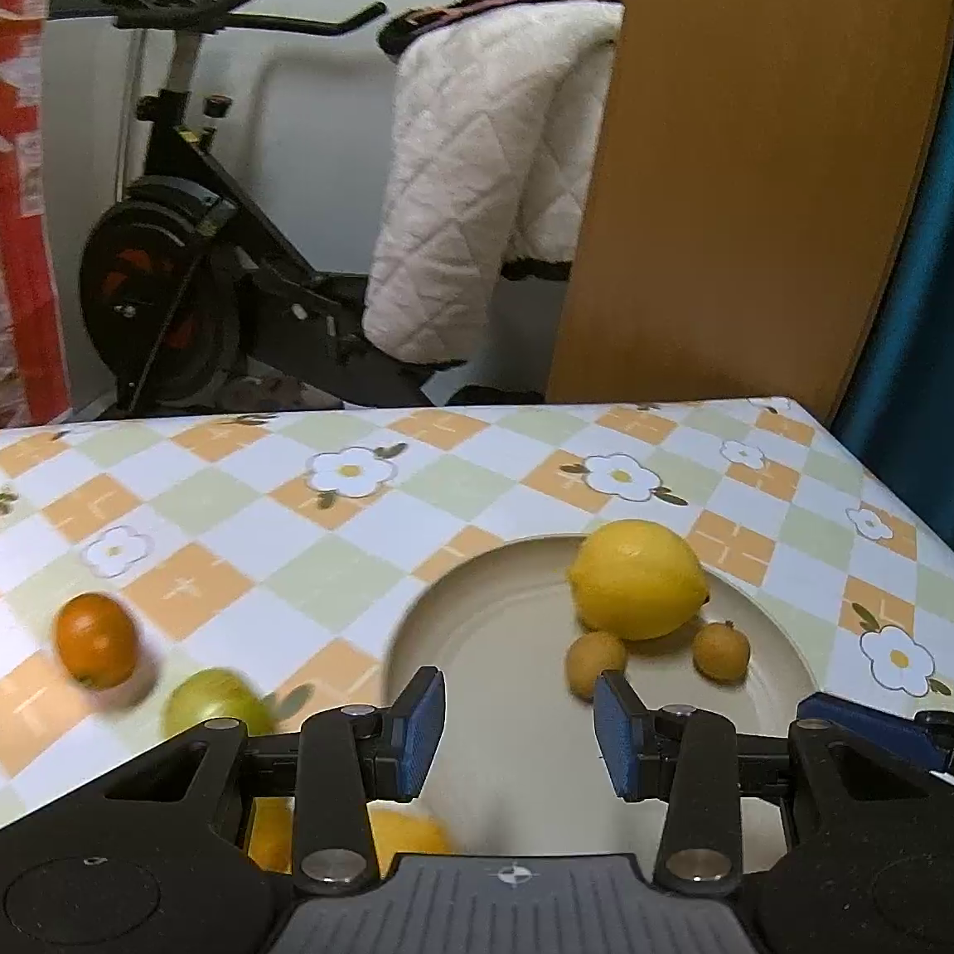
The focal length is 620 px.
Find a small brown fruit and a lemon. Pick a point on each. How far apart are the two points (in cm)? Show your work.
Small brown fruit: at (597, 651), depth ≈ 25.9 cm
Lemon: at (634, 576), depth ≈ 26.8 cm
Gap in the image plane ≈ 3.6 cm
Depth gap = 26.8 - 25.9 = 0.9 cm
Distance = √(gap in the image plane² + depth gap²) = √(3.6² + 0.9²) = 3.7 cm
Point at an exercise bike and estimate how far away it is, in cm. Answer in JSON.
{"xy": [187, 269], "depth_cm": 94.0}
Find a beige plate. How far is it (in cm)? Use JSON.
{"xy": [519, 782], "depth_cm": 23.4}
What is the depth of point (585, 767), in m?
0.242
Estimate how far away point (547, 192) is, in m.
0.679
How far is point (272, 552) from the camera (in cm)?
31.6
